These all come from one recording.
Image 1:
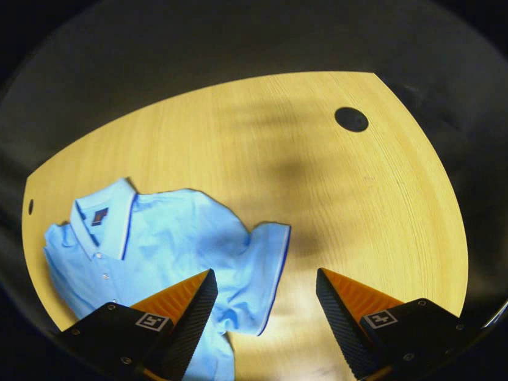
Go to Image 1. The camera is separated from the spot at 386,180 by 20 cm.
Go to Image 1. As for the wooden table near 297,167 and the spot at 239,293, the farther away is the wooden table near 297,167.
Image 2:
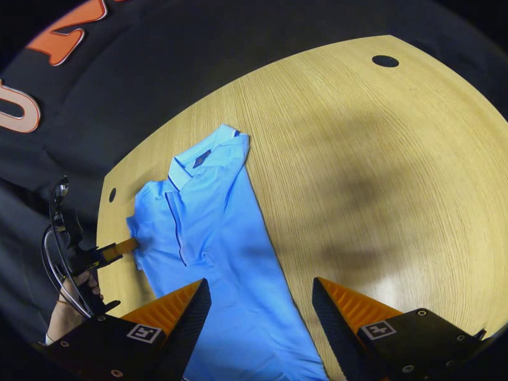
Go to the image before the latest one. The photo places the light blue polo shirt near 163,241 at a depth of 21 cm.
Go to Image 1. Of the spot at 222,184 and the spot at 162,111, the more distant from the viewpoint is the spot at 162,111.
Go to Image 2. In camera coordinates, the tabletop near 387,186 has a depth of 19 cm.
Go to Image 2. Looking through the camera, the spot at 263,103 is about 34 cm away.
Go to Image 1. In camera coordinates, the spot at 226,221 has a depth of 21 cm.
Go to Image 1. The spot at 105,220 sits 22 cm from the camera.
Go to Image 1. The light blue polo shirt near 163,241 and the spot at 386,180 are 28 cm apart.
